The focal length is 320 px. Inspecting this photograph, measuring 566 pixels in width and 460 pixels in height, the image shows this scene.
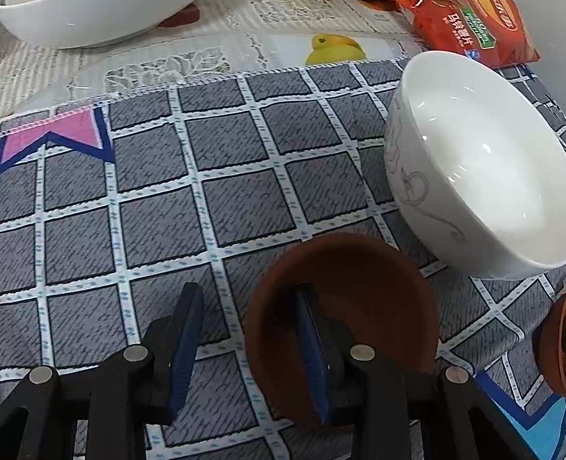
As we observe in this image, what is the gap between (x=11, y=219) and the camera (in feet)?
0.403

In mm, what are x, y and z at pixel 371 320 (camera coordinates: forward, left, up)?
(130, -38, -38)

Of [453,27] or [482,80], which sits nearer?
[482,80]

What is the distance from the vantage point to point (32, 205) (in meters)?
0.128

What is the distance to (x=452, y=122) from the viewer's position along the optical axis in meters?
0.159

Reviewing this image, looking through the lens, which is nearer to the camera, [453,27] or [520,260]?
[520,260]

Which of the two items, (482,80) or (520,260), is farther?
(482,80)

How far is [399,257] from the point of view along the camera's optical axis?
0.386 feet

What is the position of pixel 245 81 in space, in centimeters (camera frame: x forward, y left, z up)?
(17.8, 2.1, 8.9)

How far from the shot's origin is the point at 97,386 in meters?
0.060

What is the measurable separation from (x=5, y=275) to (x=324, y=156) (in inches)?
6.98

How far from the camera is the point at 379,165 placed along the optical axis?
17.1cm

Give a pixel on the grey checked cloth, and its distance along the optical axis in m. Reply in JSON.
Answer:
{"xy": [159, 182], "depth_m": 0.146}

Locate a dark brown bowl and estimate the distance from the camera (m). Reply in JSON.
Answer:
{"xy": [363, 281], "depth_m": 0.127}

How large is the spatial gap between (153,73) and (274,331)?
6.41 inches

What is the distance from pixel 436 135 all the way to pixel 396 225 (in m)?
0.056

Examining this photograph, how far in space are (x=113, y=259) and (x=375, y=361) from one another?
0.114 m

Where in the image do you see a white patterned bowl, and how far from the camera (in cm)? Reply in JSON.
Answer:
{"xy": [488, 171], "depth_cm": 16.4}

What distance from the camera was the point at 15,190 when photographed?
12.9 centimetres

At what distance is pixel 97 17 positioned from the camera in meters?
0.139

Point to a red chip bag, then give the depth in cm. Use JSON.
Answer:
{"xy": [462, 14], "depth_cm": 19.0}
